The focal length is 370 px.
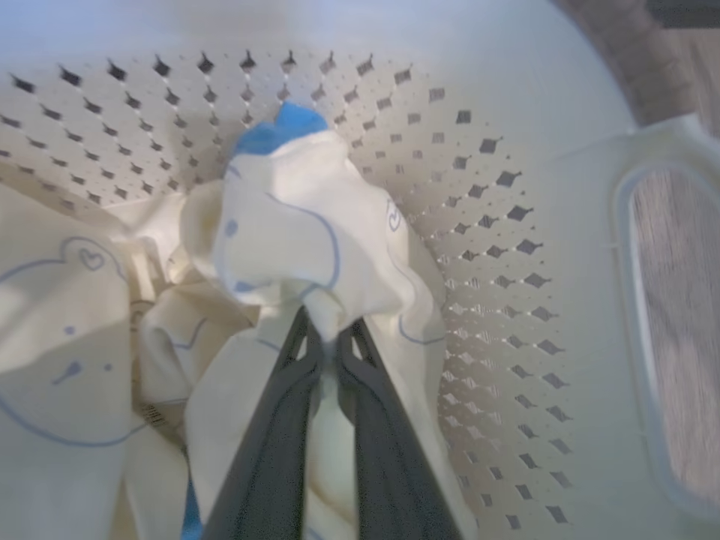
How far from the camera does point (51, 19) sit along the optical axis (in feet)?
0.275

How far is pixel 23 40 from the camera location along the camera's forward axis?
0.281 ft

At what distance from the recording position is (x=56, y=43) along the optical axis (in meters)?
0.090

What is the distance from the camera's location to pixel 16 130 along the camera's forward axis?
110 millimetres

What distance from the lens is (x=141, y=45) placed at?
0.098m
